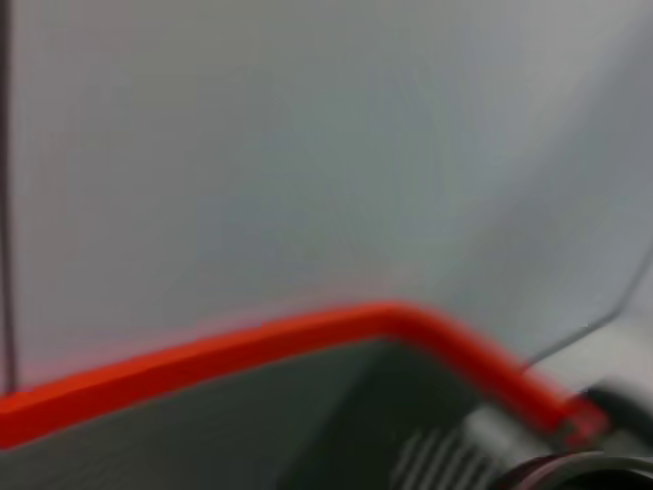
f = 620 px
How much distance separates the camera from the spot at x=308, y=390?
~38.0 cm
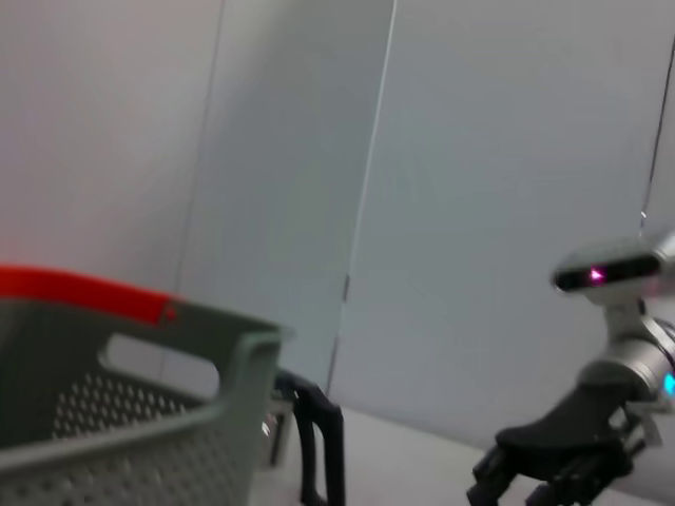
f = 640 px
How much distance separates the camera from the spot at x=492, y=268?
~89.6 cm
